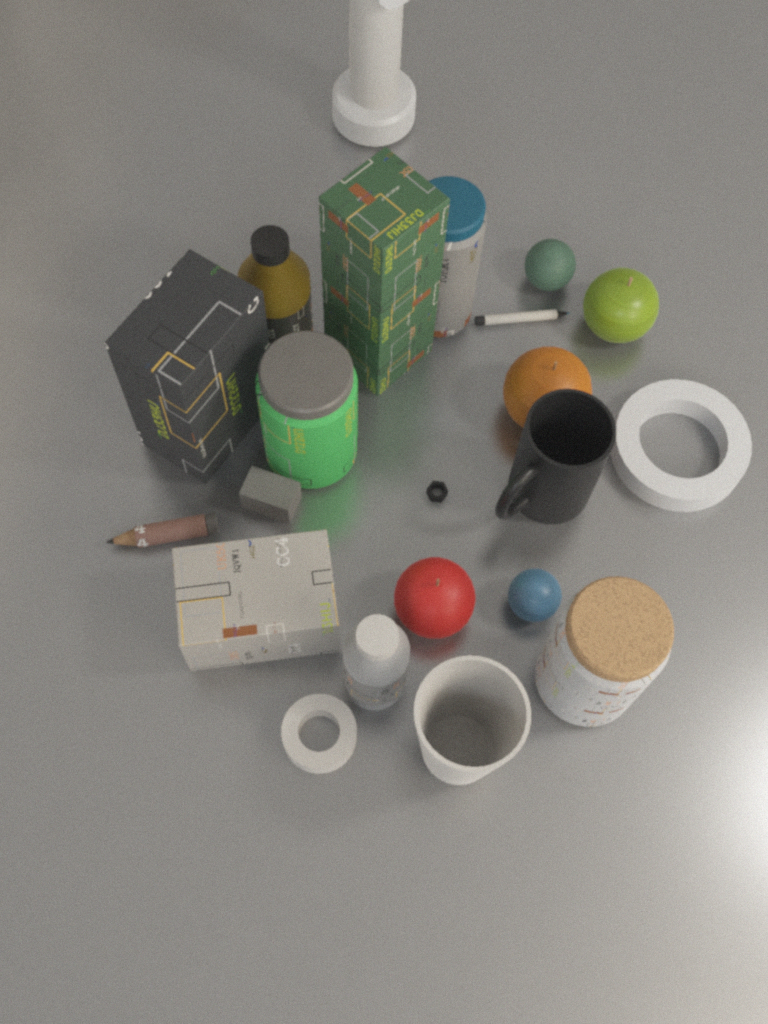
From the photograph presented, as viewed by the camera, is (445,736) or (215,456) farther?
(215,456)

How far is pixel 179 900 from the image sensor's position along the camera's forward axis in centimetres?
80.8

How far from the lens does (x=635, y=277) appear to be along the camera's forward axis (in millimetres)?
970

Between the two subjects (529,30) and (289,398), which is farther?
(529,30)

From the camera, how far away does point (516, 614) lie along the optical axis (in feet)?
2.908

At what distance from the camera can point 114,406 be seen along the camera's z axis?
3.189 feet

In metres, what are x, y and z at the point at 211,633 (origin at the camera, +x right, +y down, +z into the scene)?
(-0.127, 0.089, 0.820)

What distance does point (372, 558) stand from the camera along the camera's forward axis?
3.020 feet

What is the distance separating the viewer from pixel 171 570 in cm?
91.1

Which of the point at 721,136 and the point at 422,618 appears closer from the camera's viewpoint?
the point at 422,618

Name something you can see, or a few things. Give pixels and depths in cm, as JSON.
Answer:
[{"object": "ball", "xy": [534, 595], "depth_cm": 86.7}]

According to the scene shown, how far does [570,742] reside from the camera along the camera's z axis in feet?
2.829

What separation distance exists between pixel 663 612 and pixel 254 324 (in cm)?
37.1

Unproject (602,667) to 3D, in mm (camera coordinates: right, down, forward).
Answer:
(147, 104, 747)

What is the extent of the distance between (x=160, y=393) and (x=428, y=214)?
237 mm

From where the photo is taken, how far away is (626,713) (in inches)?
34.36

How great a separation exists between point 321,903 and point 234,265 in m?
0.570

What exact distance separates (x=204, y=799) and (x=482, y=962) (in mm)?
235
